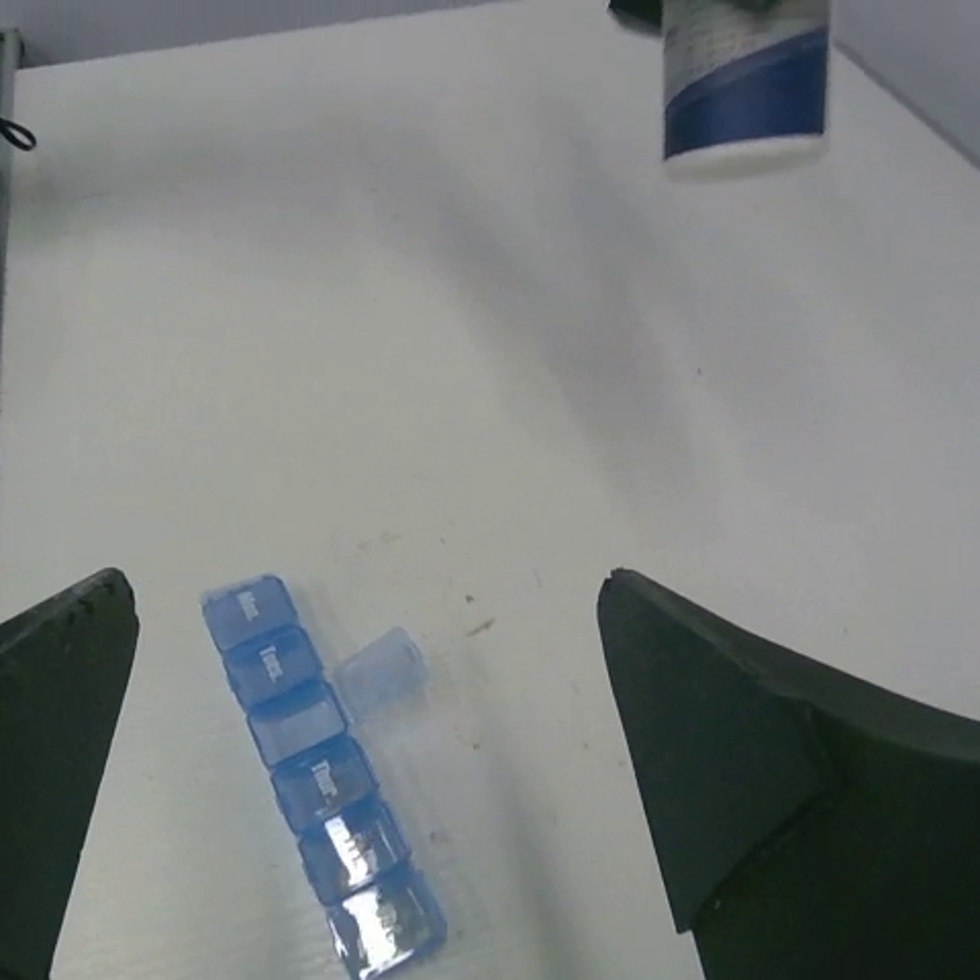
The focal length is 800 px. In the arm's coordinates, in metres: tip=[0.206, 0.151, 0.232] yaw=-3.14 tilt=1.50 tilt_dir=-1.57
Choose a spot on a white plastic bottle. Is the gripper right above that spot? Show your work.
White plastic bottle: pixel (744, 72)
Spot straight below the gripper: (382, 831)
Gap right in the image: about 0.113 m
Gap up in the image: about 0.174 m
Image right, in the arm's axes = (cos(yaw), sin(yaw)) = (cos(-3.14), sin(-3.14)) = (-1.000, -0.002)
Image up, in the arm's axes = (-sin(yaw), cos(yaw)) = (0.002, -1.000)
Move = gap right * image right + gap up * image up = 0.113 * (-1.000, -0.002) + 0.174 * (0.002, -1.000) = (-0.113, -0.174) m
Goal = tip + move = (0.206, 0.151) + (-0.113, -0.174) = (0.093, -0.023) m
Length of the move = sqrt((-0.113)^2 + (-0.174)^2) = 0.207 m
Lined up (within 0.02 m)? 0.207 >= 0.02, so no
